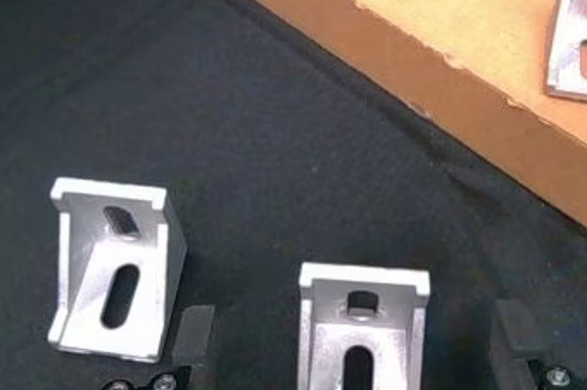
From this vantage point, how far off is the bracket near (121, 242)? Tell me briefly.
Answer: The bracket near (121, 242) sits 0.226 meters from the camera.
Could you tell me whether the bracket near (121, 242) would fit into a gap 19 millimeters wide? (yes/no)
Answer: No
